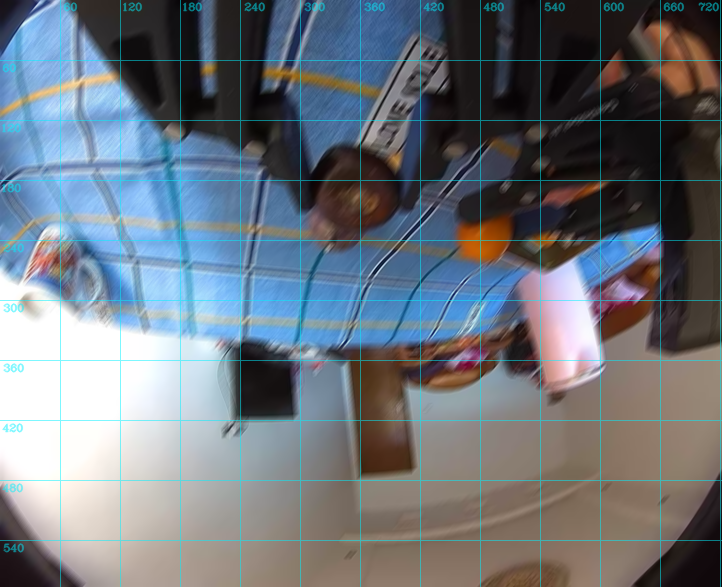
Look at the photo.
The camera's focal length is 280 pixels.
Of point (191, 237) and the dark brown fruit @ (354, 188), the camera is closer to the dark brown fruit @ (354, 188).
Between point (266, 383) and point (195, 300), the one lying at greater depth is point (266, 383).
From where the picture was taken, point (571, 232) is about 135 millimeters away.
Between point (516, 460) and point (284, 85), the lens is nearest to point (284, 85).
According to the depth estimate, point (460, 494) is 3112 millimeters from the camera.
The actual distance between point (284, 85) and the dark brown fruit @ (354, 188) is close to 95 millimeters.
